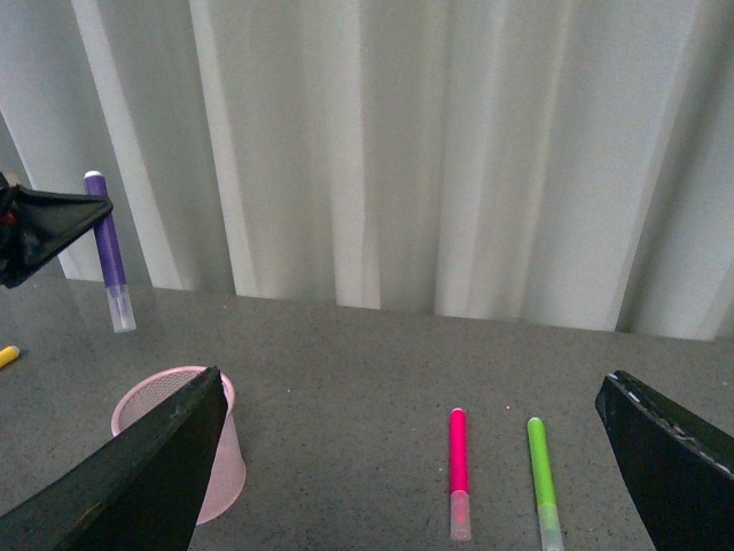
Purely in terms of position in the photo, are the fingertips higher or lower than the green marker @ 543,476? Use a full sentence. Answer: In the photo, the fingertips appear higher than the green marker @ 543,476.
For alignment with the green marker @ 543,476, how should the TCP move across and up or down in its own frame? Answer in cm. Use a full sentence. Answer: To center the green marker @ 543,476 on the tool axis, the gripper moves 14.4 cm to the right and 27.5 cm down.
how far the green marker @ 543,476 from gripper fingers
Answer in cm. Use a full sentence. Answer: The green marker @ 543,476 is located 35.9 cm from the end effector's fingertips.
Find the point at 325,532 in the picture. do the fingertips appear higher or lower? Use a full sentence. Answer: In the picture, the fingertips appear higher than the point at 325,532.
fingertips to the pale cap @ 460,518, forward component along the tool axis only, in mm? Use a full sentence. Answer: The remaining forward travel before the fingers are even with the pale cap @ 460,518 is 147 mm.
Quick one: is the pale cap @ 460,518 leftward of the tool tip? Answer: No.
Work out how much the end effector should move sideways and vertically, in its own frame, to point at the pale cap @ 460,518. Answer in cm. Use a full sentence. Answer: Aligning the claw with the pale cap @ 460,518 in the gripper frame takes 6.7 cm to the right and 28.1 cm down.
